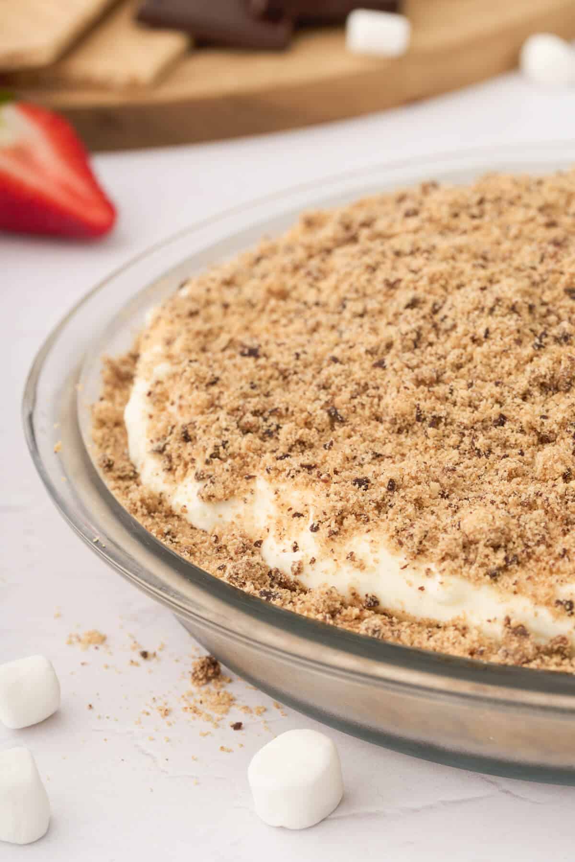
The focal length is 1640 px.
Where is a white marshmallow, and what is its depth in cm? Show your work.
Location: (295, 779)
Opposite edges: (272, 825), (319, 733)
Size in pixels = √((319 − 272)² + (825 − 733)²) = 103 px
Actual size ≈ 1.5 cm
Distance = focal length × actual size ÷ size in pixels = 1640 × 1.5 ÷ 103 = 23.9 cm
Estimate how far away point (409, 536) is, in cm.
24.3
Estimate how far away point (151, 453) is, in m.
0.272
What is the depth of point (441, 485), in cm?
25.2
